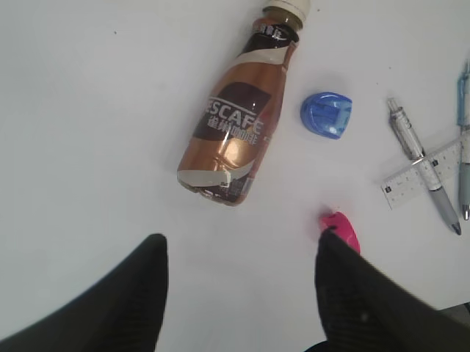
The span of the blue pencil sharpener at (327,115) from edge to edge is 1.7 in.
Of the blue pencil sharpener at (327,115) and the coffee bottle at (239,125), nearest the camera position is the coffee bottle.
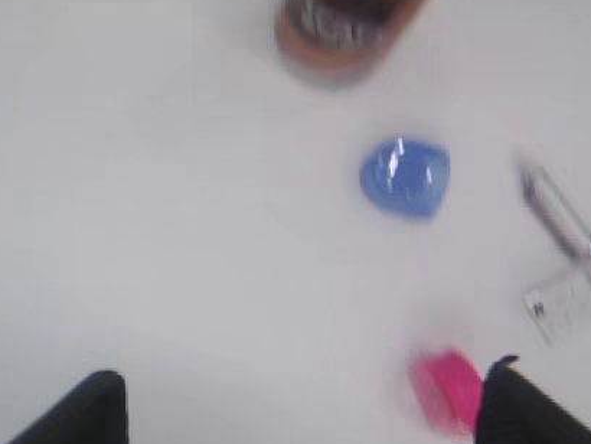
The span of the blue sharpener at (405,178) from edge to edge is 1.6 in.
